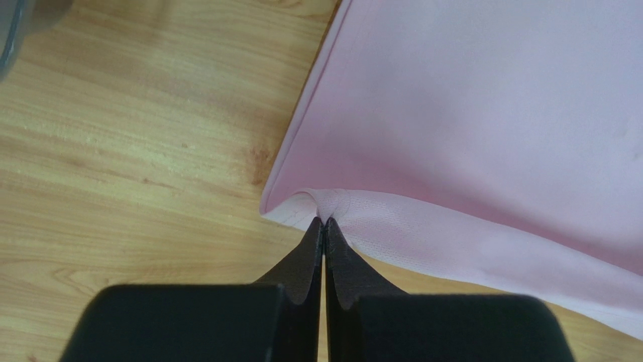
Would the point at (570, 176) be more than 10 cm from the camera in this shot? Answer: Yes.
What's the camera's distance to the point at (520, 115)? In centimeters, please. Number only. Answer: 22.4
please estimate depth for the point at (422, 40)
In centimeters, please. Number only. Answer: 19.3
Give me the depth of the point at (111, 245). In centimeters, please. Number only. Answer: 21.0
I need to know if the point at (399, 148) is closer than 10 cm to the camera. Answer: No.
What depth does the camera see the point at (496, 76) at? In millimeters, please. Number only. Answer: 210
